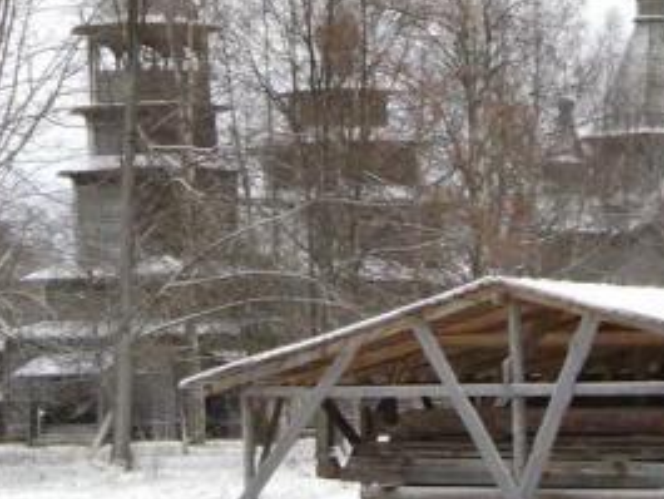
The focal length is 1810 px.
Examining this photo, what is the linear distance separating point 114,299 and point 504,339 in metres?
19.8

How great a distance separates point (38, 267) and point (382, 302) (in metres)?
10.5

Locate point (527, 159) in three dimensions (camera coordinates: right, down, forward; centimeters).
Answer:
(388, -179, 3579)

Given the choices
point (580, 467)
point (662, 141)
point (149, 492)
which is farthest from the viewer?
point (662, 141)

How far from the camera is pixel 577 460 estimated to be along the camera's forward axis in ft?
59.8

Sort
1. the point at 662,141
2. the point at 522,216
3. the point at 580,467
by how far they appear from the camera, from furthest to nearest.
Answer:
the point at 662,141, the point at 522,216, the point at 580,467

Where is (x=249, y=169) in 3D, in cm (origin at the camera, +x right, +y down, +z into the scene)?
(-174, -169, 3814)

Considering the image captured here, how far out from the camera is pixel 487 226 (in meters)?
34.1

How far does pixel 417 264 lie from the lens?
117ft

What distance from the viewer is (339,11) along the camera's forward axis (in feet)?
121

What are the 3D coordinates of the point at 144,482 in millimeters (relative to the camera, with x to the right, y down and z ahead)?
(-3026, 3748, 29454)

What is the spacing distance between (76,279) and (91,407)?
11.3m

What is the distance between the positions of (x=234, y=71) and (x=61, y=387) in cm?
1785

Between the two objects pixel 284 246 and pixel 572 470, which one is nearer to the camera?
pixel 572 470

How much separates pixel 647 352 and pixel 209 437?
3590 cm

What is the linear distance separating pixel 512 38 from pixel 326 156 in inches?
182

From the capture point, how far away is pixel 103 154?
170ft

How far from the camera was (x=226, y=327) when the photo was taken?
39.5 meters

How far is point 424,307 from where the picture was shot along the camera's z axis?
17888mm

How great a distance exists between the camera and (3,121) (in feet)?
112

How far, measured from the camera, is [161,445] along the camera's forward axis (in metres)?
46.0

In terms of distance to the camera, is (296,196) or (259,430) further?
(296,196)
